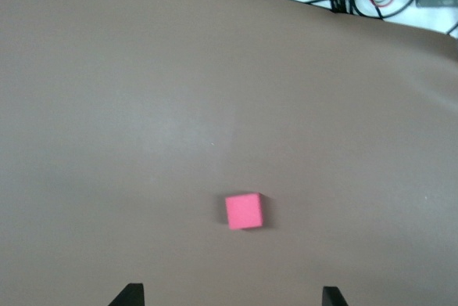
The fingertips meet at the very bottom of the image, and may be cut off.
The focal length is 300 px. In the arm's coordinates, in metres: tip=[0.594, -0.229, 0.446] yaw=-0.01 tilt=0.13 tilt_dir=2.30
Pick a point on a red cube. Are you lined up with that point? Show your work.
Red cube: pixel (243, 210)
Where the gripper would land: (267, 220)
Error right in the picture ≈ -0.042 m
Error up in the picture ≈ 0.025 m
Picture right, in the arm's axes = (cos(yaw), sin(yaw)) = (cos(-0.01), sin(-0.01)) = (1.000, -0.010)
Picture up, in the arm's axes = (-sin(yaw), cos(yaw)) = (0.010, 1.000)
Move = error right × picture right + error up × picture up = -0.042 × (1.000, -0.010) + 0.025 × (0.010, 1.000) = (-0.042, 0.025) m
Target = tip + move = (0.594, -0.229) + (-0.042, 0.025) = (0.552, -0.204) m
Distance to move = √((-0.042)² + 0.025²) = 0.049 m
Lined up (within 0.02 m)? 0.049 ≥ 0.02, so no
